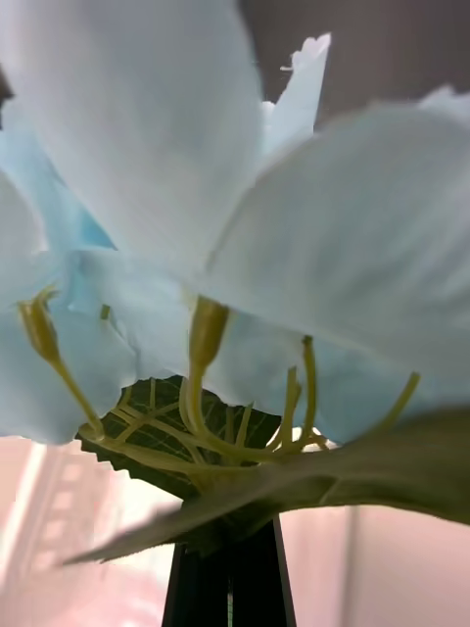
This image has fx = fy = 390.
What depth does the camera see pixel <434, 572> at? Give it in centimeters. 33.1
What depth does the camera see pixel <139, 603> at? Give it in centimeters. 37.5
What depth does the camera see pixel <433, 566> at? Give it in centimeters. 33.3
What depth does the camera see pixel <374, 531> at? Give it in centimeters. 35.4
